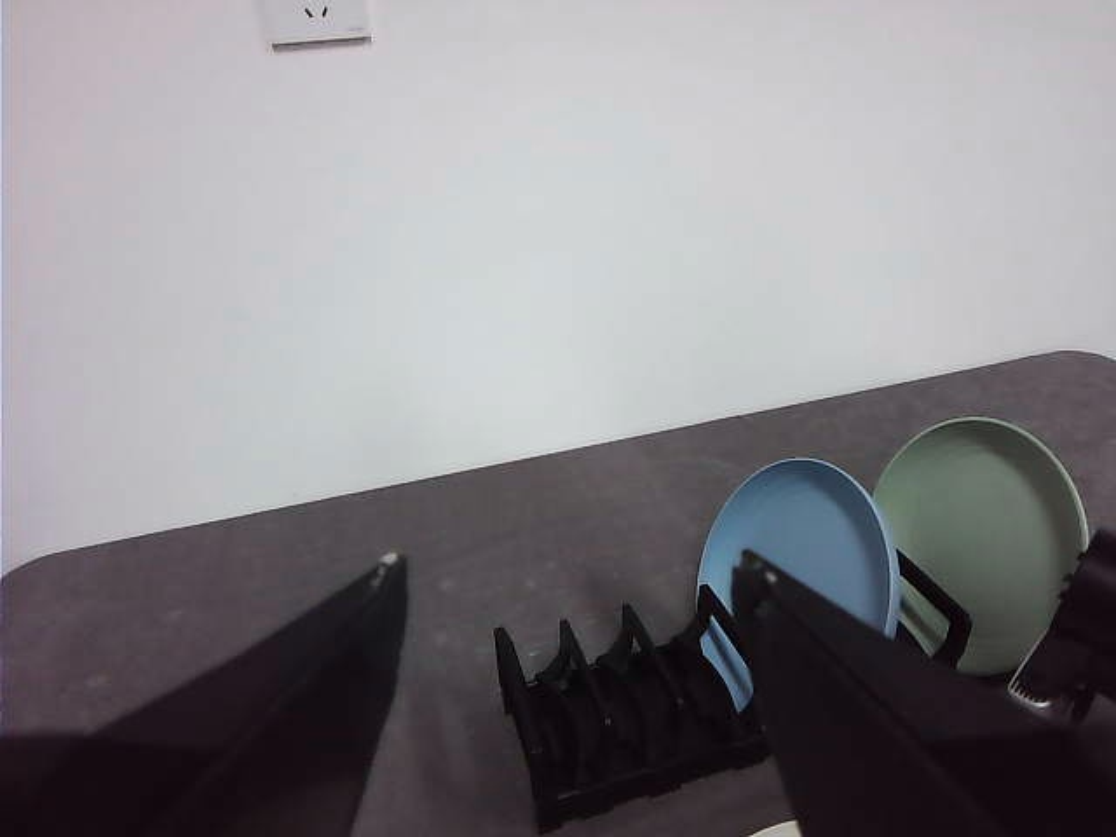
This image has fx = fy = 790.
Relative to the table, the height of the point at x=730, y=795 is 0.0 cm.
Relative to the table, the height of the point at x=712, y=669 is 2.3 cm.
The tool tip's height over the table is 41.9 cm.
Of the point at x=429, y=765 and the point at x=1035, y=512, the point at x=1035, y=512 is higher.
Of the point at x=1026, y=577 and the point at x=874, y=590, the point at x=874, y=590 is higher.
